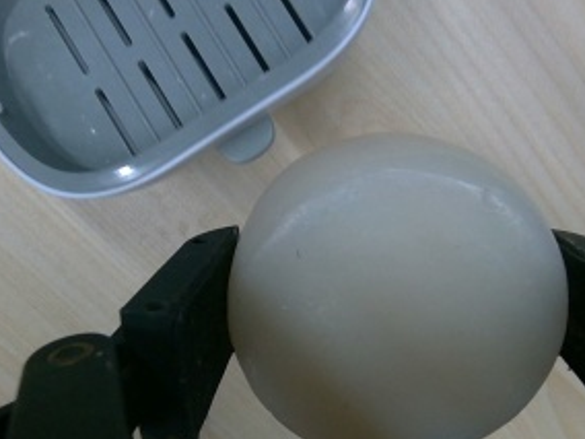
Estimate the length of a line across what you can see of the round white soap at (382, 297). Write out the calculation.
Actual span ≈ 6.1 cm
Edge pixels: (229, 297), (565, 297)
Span in pixels = 565 - 229 = 336 px
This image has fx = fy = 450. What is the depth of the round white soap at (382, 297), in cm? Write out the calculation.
Distance = focal length · actual span / span in pixels = 450 · 6.1 / 336 = 8.2 cm
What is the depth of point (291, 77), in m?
0.147
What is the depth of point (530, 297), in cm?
7.8
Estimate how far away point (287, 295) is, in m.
0.078
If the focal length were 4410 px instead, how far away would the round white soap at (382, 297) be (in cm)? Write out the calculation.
Distance = focal length · actual span / span in pixels = 4410 · 6.1 / 336 = 80.1 cm
